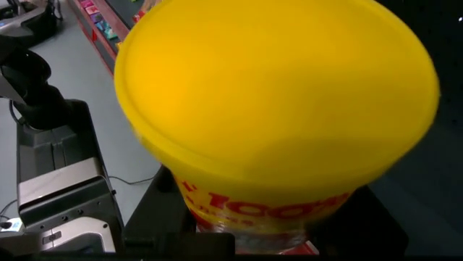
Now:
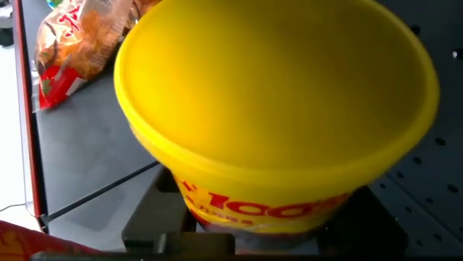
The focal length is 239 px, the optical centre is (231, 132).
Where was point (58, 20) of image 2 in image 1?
out of view
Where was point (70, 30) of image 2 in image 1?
out of view
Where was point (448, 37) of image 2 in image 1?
out of view
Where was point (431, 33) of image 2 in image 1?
out of view
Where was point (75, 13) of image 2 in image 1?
out of view
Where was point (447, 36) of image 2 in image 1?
out of view
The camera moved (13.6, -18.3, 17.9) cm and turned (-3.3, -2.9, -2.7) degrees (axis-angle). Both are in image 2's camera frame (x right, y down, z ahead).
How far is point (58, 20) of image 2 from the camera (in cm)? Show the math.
Match in image 1: out of view, so can't triangulate
Depth by eye ~ 30.5 cm
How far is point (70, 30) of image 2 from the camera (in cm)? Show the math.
Match in image 1: out of view, so can't triangulate
Depth by eye ~ 30.4 cm
